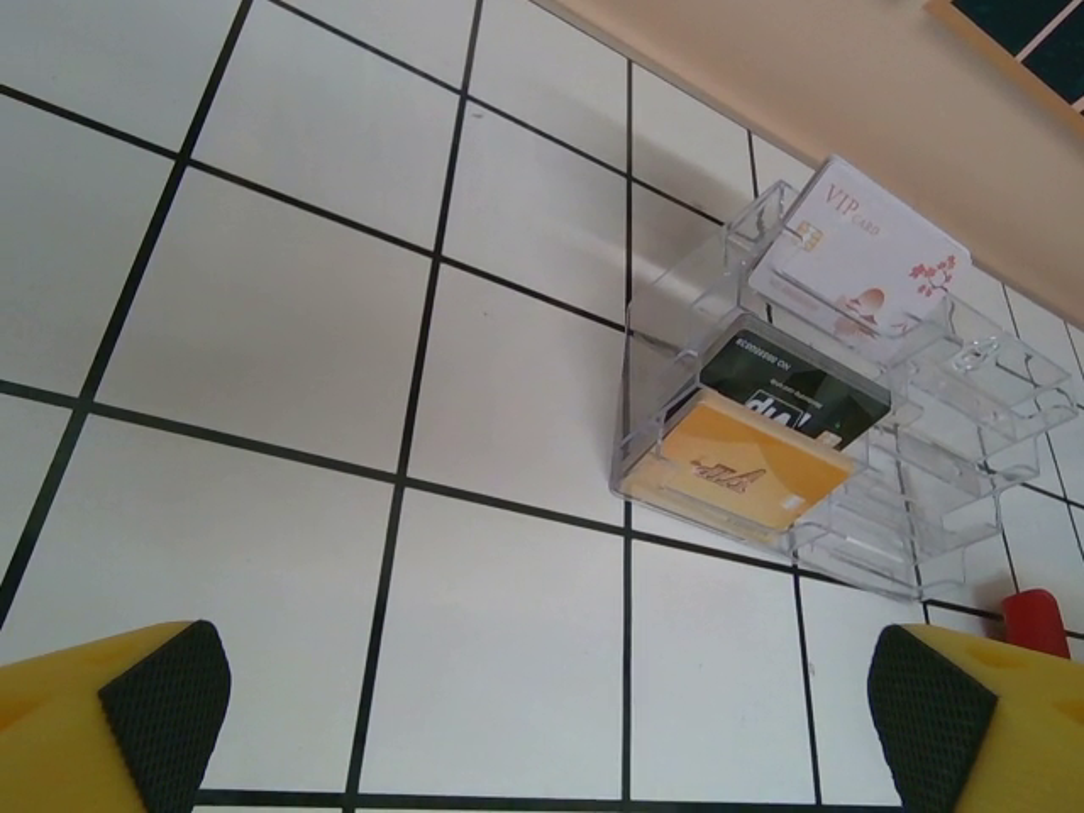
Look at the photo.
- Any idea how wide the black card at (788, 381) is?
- 3.3 centimeters
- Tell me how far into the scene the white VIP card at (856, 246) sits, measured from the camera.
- 26.7 centimeters
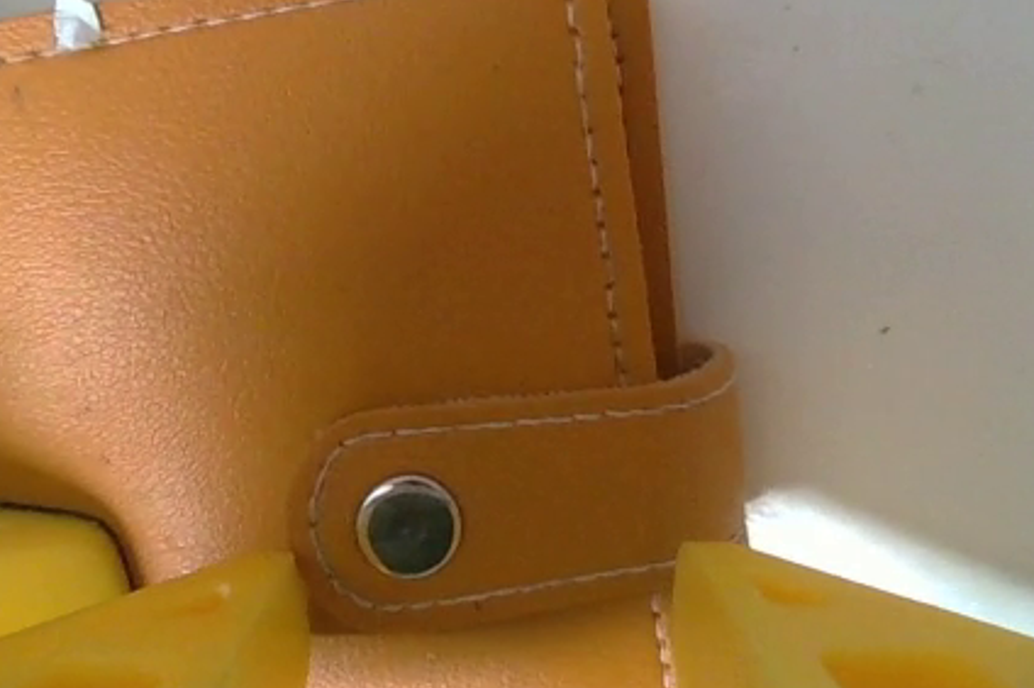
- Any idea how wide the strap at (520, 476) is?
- 2.0 centimeters
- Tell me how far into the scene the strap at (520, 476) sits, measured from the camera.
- 8.6 centimeters
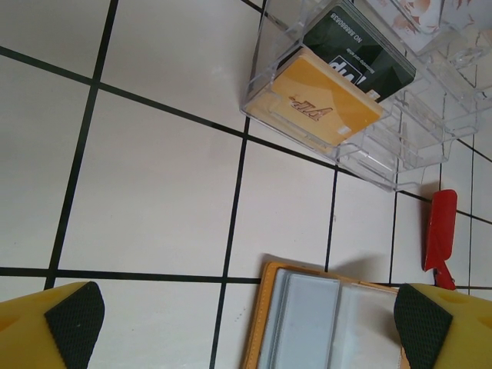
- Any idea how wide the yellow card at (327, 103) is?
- 5.9 centimeters
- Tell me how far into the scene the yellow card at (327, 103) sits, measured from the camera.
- 20.8 centimeters
